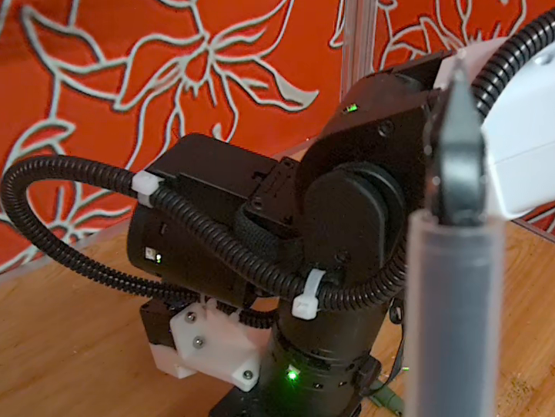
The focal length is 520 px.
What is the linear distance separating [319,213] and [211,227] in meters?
0.055

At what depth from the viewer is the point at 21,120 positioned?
56.6cm

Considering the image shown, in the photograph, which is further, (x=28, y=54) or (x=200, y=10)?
(x=200, y=10)

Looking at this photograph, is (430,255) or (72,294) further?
(72,294)

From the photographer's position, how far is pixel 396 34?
0.781 meters

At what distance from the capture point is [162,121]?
0.661m

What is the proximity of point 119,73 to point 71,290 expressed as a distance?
0.687 feet

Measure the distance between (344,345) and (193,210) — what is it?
93mm

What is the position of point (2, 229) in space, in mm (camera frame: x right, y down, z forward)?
(-247, 23, 589)

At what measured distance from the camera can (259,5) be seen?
0.692m

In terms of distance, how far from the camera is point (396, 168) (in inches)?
7.61

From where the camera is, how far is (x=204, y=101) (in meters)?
0.689

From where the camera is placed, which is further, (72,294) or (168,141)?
(168,141)

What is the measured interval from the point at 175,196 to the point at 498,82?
14.4 centimetres

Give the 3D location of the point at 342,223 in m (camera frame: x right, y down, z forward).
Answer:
(0.026, 0.006, 0.201)

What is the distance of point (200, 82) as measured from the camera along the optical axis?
678mm

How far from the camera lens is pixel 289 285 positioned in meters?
0.228
